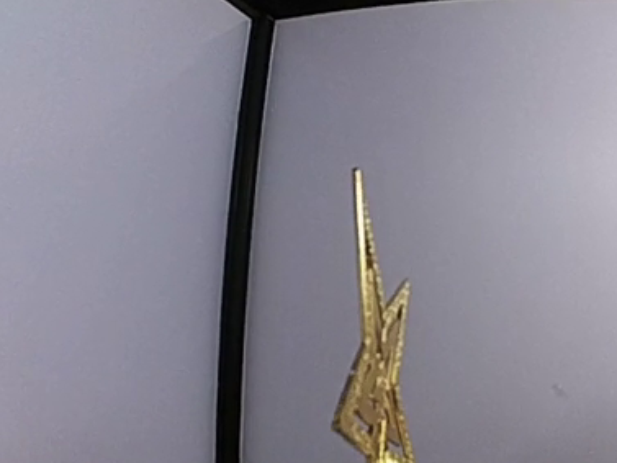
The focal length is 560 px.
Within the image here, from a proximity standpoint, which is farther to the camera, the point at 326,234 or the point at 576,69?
the point at 326,234

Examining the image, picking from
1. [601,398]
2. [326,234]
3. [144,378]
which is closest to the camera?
[601,398]

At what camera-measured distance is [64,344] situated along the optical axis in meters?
0.614

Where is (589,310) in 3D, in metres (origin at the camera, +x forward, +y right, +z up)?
(0.650, 0.358, -0.100)

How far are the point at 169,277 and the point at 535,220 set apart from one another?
0.508m

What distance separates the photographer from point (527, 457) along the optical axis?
0.670 metres

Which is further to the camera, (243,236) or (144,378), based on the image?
(243,236)

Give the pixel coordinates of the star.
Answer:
(377, 395)

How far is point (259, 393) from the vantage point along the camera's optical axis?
878mm

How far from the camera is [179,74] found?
2.517ft

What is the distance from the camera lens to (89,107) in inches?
24.87

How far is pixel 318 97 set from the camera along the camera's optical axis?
0.869 metres

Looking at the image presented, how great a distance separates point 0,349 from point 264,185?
1.615 ft

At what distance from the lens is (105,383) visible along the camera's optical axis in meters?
0.670

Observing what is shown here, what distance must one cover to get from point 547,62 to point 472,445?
54.0 cm

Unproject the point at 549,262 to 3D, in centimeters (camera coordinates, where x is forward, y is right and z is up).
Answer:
(68.2, 31.1, -3.9)

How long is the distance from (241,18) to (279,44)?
79 mm

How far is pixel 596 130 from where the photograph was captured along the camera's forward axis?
664 millimetres
